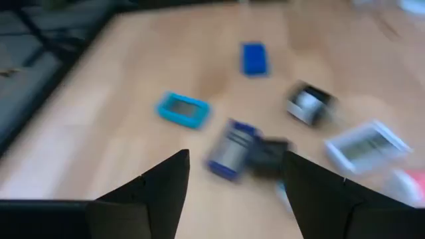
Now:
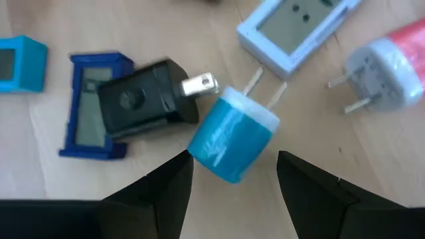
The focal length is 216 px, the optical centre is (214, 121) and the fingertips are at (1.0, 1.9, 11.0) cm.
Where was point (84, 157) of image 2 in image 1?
[215, 169]
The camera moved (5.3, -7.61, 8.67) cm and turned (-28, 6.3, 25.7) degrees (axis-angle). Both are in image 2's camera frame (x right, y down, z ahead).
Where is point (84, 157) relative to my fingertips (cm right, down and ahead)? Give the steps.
Same point in image 1: (215, 169)
Lens distortion: small
Without the rotation = (215, 169) rotated by (28, -6.3, -25.7) degrees = (188, 65)
Parallax in x = 188 − 84 = 104 px
Pixels from centre = 188 − 214 = -26 px
Depth = (focal length × move right − pixels from centre × move ahead) ÷ parallax = (216 × 5.3 − (-26) × 8.67) ÷ 104 = (1144.8 − (-225.42)) ÷ 104 = 1370.22 ÷ 104 = 13.2 cm
Right of the camera = (x − centre x) × depth ÷ focal length = (84 − 214) × 13.2 ÷ 216 = -7.9 cm
Down from the camera = (y − centre y) × depth ÷ focal length = (157 − 121) × 13.2 ÷ 216 = 2.2 cm
Offset = (right, down, depth) − fingertips = (-7.9, 2.2, 13.2) − (1.0, 1.9, 11.0) = (-8.9, 0.3, 2.2) cm
Between the fingers? no
